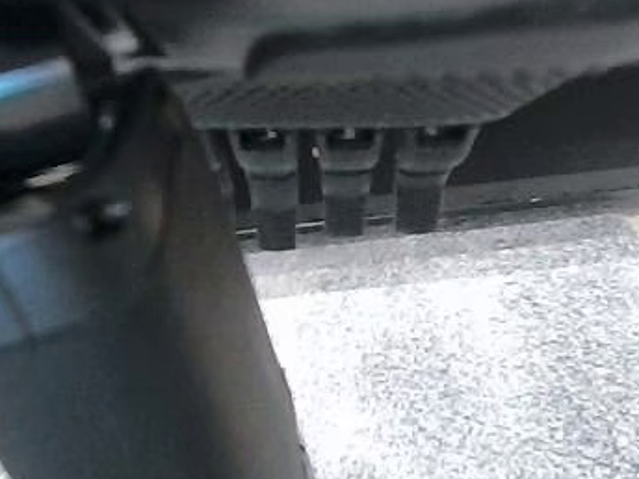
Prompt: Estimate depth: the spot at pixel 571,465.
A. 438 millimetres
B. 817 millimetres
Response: A

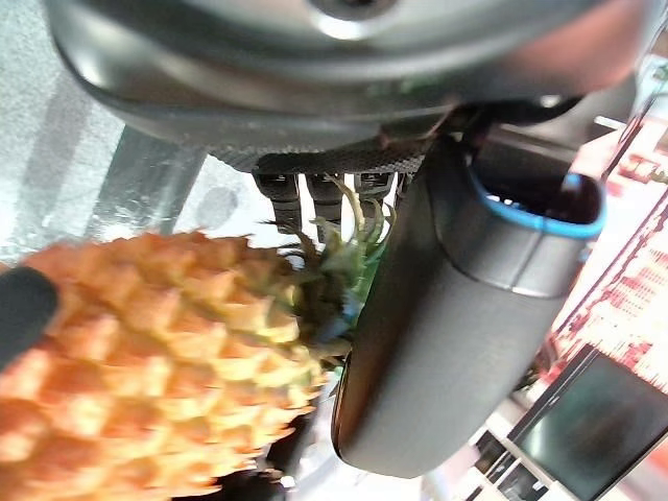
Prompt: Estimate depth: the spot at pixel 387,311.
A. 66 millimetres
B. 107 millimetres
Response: A

